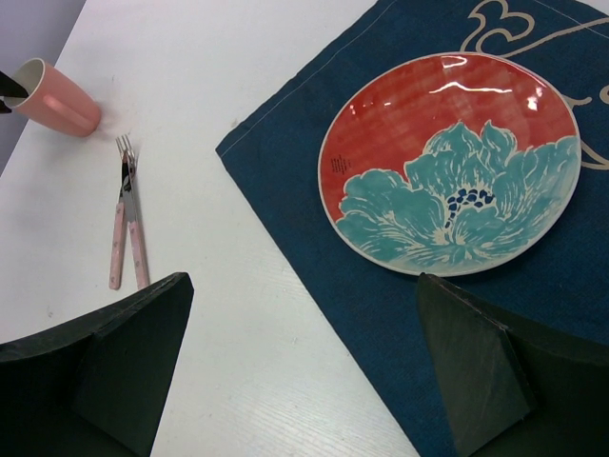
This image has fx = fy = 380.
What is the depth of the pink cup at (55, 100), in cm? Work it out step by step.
True size ~ 7.5 cm
Edges: (42, 124), (67, 78)
Size in pixels = sqrt((67 - 42)**2 + (124 - 78)**2) = 52 px
Depth = focal length * true size / size in pixels = 380 * 7.5 / 52 = 54.8 cm
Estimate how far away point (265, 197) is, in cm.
41.3
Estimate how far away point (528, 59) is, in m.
0.345
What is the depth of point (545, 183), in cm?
29.2
